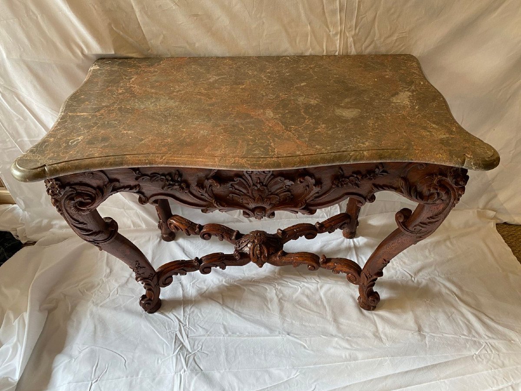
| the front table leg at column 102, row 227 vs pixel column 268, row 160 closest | pixel column 268, row 160 |
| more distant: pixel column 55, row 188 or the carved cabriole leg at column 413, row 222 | carved cabriole leg at column 413, row 222 |
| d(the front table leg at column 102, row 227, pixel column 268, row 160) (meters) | 0.58 |
